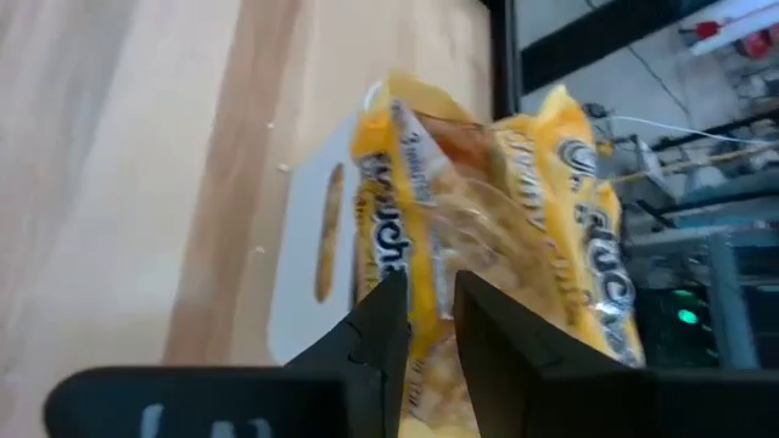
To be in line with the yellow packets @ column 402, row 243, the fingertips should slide 0.9 centimeters to the left.
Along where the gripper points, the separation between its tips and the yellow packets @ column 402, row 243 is 4.1 centimeters.
